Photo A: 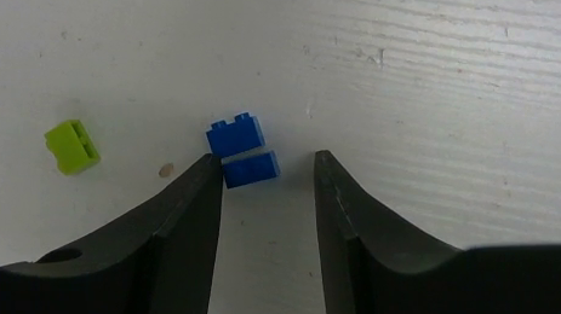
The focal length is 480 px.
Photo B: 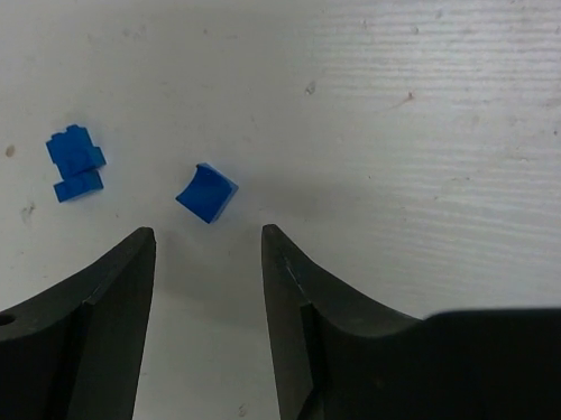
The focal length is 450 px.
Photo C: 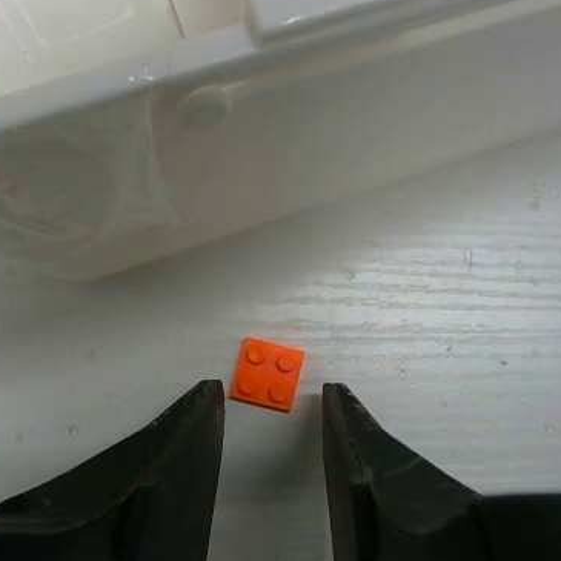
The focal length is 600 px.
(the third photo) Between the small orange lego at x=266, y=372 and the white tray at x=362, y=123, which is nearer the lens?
Going with the white tray.
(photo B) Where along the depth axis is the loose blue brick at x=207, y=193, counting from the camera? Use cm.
It's roughly 16.3 centimeters from the lens.
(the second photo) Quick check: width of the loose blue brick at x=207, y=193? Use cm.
My estimate is 1.7 centimeters.
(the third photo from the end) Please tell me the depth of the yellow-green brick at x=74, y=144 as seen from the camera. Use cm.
About 15.5 centimeters.
